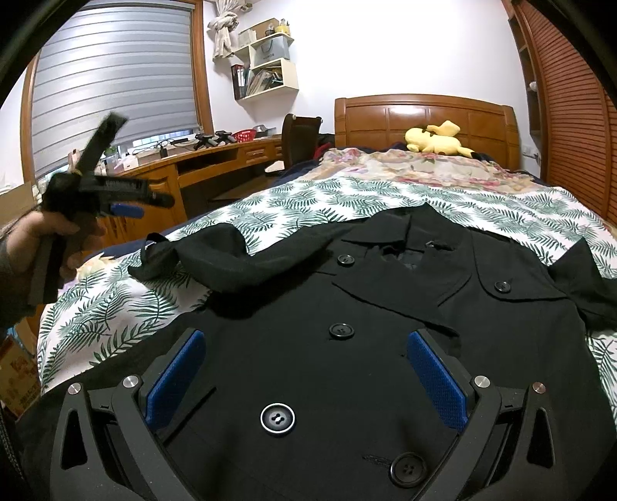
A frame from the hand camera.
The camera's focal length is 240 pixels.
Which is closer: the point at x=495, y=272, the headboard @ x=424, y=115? point at x=495, y=272
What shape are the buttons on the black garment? The buttons are round.
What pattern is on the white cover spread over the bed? Green fern-like leaves
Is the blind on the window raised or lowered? The blind is lowered over most of the window.
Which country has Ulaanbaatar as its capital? Ulaanbaatar is the capital of Mongolia.
